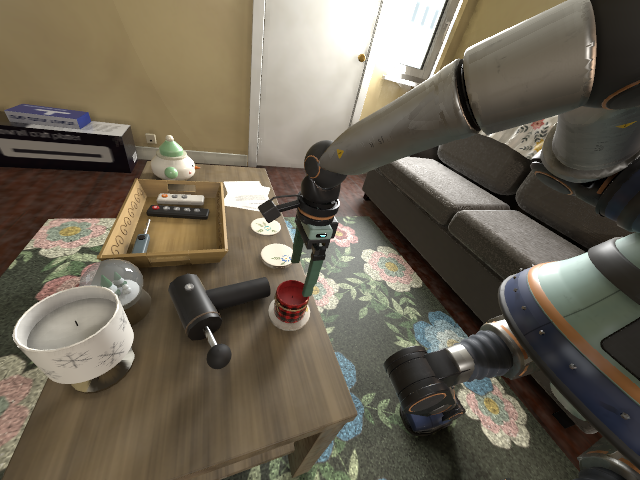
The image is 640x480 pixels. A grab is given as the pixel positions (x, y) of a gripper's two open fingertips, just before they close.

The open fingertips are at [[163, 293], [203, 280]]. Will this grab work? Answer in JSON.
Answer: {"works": false, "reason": "off_balance"}

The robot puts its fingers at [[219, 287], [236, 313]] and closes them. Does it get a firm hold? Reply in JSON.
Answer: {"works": true}

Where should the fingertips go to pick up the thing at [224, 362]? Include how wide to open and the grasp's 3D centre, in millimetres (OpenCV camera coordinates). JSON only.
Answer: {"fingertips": [[176, 328], [223, 312]], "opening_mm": 82, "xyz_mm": [-223, 150, 466]}

